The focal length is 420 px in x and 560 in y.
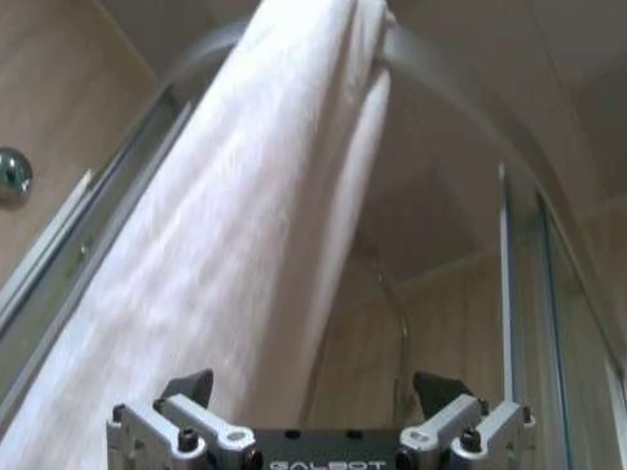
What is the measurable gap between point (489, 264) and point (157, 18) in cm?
105.5

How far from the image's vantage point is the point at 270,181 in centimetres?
31.9

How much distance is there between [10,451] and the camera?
0.187 meters

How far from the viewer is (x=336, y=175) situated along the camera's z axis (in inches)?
18.47

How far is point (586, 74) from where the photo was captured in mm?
916

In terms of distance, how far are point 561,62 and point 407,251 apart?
557 mm

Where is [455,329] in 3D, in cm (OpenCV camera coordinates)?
(38.9, 19.3, 116.9)

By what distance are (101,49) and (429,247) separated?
103.0 centimetres

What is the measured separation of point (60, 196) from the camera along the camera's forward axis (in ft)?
3.147

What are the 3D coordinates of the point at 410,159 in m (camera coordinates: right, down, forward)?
(0.257, -0.151, 1.137)

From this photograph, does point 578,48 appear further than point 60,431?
Yes

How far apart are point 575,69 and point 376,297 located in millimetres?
768

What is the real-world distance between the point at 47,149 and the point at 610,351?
122.5cm

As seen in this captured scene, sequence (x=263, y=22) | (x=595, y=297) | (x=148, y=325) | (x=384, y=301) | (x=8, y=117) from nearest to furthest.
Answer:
(x=148, y=325) < (x=263, y=22) < (x=595, y=297) < (x=8, y=117) < (x=384, y=301)

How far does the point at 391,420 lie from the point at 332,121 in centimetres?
81.8

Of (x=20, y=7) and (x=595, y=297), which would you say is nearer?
(x=595, y=297)

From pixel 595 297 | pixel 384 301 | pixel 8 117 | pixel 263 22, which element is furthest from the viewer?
pixel 384 301

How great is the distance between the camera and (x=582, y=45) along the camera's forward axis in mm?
890

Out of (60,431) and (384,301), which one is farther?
(384,301)

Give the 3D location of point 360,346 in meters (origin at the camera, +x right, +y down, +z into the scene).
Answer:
(0.151, 0.270, 1.377)

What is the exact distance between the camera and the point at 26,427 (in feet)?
0.633

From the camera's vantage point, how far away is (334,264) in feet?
1.397

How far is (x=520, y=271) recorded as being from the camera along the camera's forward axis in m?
0.594
